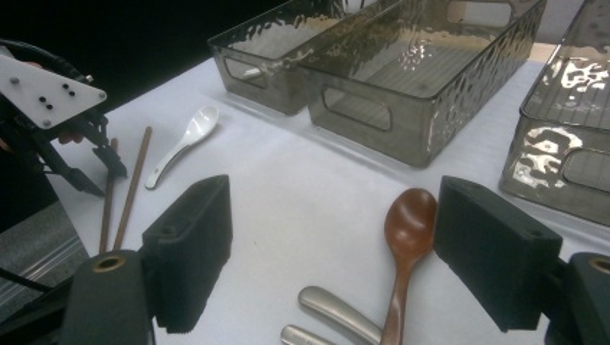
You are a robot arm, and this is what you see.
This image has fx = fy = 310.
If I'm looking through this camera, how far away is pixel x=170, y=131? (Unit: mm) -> Roughly 428 millimeters from the viewpoint.
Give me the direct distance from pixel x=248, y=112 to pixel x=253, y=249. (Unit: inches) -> Approximately 8.7 inches.
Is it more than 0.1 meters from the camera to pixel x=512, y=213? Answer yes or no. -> no
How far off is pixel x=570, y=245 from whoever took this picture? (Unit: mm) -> I'd say 217 millimeters.
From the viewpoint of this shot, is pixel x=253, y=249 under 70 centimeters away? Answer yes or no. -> yes
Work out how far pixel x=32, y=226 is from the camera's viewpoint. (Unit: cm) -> The camera is 138.0 centimeters from pixel x=32, y=226.
